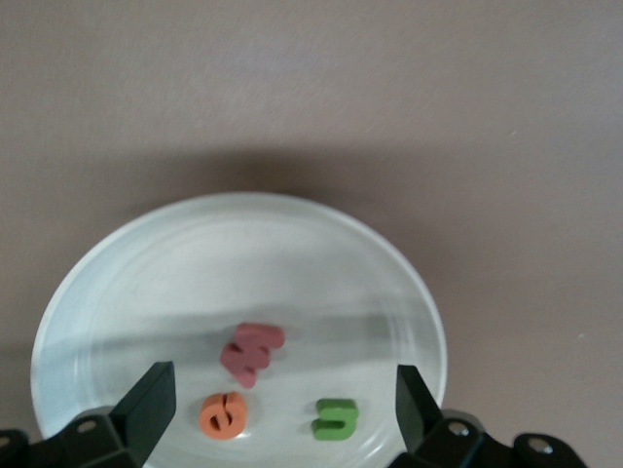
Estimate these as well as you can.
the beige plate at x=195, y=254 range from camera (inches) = 7
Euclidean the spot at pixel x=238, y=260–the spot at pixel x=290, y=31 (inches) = 4
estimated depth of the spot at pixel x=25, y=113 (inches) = 7
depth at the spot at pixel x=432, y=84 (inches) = 7
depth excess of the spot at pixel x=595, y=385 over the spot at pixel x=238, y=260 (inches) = 2
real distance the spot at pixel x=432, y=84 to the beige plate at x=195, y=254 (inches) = 6
